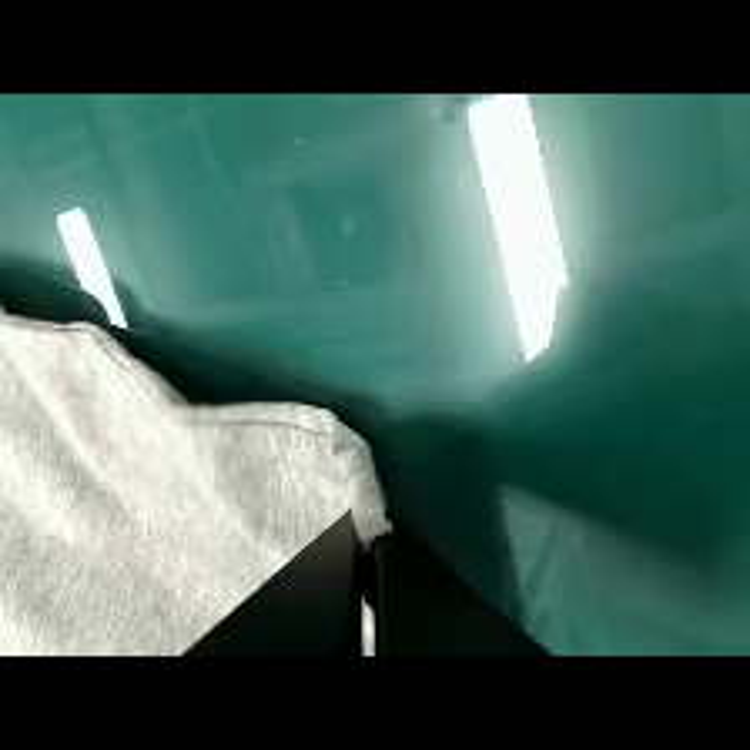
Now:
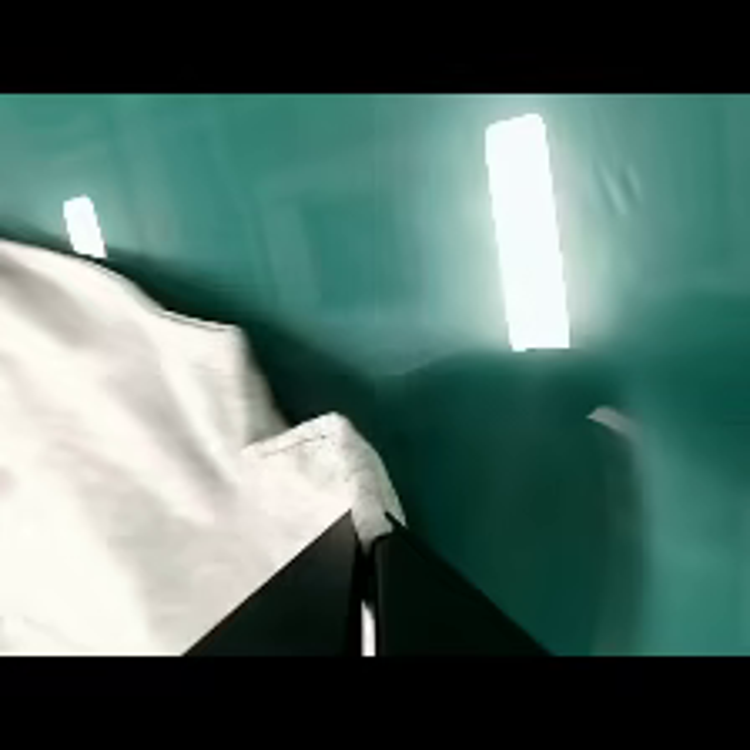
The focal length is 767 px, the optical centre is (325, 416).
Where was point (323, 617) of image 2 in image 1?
on the gripper
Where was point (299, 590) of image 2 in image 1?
on the gripper
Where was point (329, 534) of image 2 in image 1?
on the gripper
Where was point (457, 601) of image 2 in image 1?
on the gripper
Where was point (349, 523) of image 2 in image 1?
on the gripper
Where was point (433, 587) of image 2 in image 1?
on the gripper
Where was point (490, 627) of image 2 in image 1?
on the gripper
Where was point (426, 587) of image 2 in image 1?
on the gripper
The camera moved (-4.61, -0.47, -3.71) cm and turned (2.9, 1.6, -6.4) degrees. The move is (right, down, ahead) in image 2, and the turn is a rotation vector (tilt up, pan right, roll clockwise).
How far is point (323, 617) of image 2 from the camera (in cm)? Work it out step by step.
In image 1: it moves with the camera, so can't triangulate
Depth by eye ~ 11.5 cm
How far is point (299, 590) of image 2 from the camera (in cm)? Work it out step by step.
In image 1: it moves with the camera, so can't triangulate
Depth by eye ~ 12.4 cm
